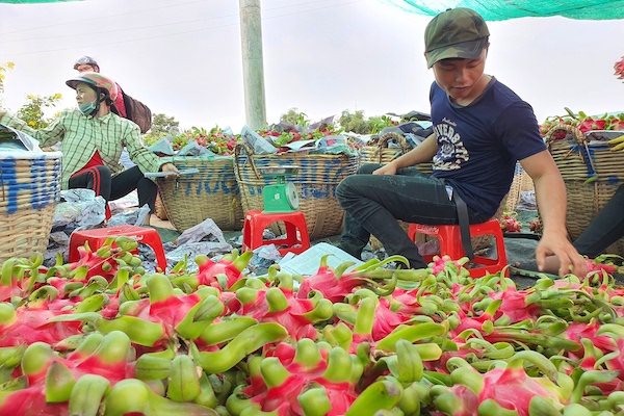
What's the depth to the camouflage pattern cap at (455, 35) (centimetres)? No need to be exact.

About 275 cm.

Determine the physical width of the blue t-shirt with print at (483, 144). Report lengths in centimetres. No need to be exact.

About 52 cm.

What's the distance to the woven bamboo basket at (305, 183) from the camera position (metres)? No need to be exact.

About 3.96 m.

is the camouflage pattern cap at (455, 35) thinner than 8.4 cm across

Nope.

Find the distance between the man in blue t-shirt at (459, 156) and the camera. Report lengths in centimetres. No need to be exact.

About 306 cm.

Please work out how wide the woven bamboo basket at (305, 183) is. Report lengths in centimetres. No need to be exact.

About 54 cm.

